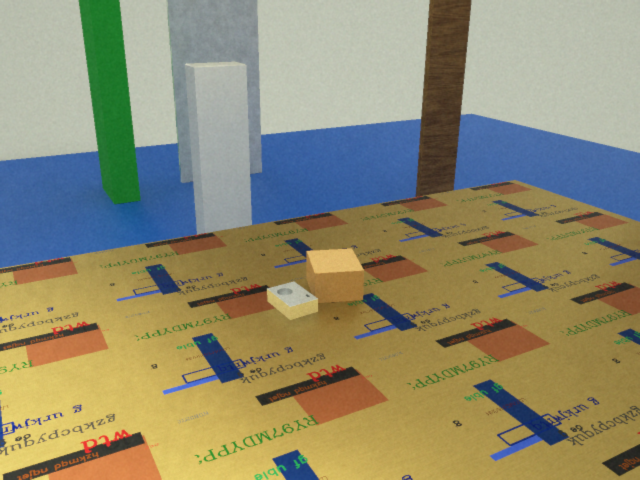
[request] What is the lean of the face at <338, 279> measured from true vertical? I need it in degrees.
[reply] 0°.
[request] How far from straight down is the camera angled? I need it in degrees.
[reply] 68°.
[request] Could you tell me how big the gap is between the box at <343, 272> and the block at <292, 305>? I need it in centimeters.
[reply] 1.0cm.
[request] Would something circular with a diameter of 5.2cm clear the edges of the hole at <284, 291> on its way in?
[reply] No.
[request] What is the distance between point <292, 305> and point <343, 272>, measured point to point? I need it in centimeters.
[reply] 10.4cm.
